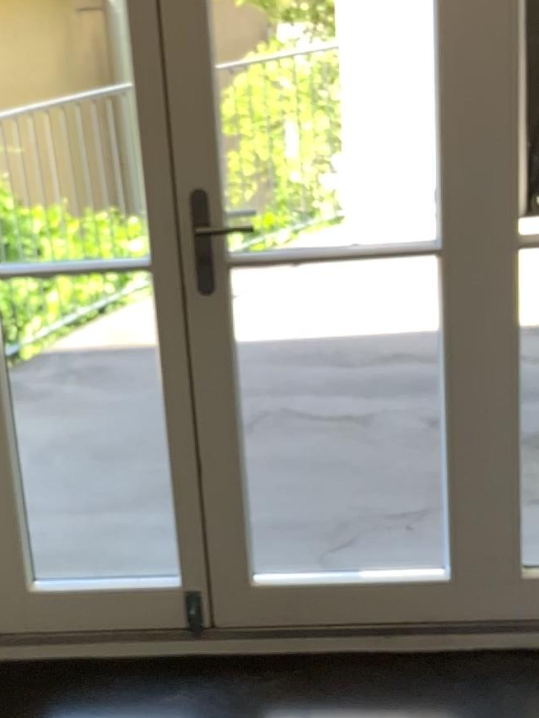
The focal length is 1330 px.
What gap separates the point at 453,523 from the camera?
118 inches

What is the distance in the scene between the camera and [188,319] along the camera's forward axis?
2922mm

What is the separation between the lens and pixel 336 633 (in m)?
3.12

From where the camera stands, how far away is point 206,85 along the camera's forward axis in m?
2.77

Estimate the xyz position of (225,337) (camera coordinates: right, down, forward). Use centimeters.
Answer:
(-10, -5, 293)

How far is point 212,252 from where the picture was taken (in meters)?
2.87

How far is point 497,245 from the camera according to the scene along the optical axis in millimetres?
2841

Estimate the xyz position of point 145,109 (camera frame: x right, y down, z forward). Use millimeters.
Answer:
(-262, -525, 2786)

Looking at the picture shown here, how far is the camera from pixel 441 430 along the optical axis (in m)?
2.96

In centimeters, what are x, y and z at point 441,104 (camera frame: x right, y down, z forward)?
(35, -52, 275)

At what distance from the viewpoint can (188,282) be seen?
114 inches

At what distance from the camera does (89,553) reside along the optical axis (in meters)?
3.15
